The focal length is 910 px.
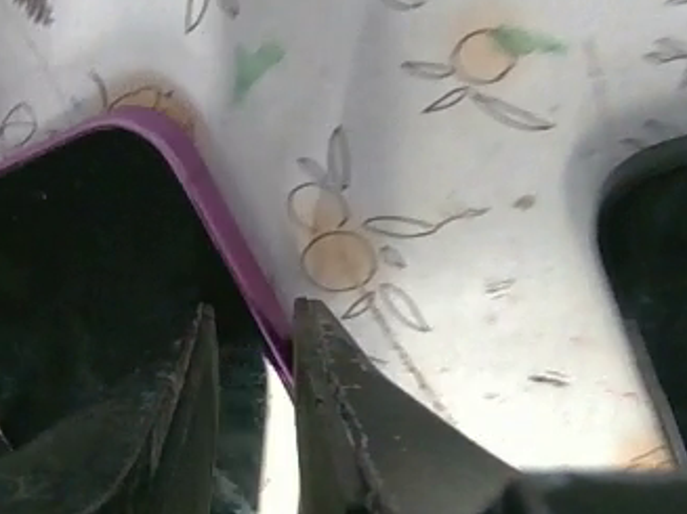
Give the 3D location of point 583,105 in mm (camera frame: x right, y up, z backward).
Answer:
(34, 22, -132)

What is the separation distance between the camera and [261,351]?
161mm

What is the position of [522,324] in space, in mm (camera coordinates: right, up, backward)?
(28, -11, -150)

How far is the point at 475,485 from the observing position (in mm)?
77

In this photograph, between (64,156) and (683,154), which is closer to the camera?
(683,154)

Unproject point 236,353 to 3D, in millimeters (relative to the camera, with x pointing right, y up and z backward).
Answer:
(-20, -17, -162)

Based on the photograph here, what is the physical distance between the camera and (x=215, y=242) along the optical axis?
0.152m

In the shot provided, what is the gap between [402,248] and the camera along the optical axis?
0.149 metres

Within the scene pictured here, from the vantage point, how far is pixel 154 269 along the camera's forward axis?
0.158m

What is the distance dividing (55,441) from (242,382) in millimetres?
78

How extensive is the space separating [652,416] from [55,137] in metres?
0.109

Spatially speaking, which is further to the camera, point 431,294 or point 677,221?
point 431,294

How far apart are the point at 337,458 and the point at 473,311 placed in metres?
0.062

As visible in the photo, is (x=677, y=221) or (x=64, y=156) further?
(x=64, y=156)

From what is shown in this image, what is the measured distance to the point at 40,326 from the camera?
17.1 cm

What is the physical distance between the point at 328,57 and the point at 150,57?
0.030 m

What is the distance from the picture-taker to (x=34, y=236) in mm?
161

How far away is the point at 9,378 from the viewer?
0.586ft

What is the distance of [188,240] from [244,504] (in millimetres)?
58

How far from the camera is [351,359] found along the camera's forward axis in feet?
0.379

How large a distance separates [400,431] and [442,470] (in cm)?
1.1
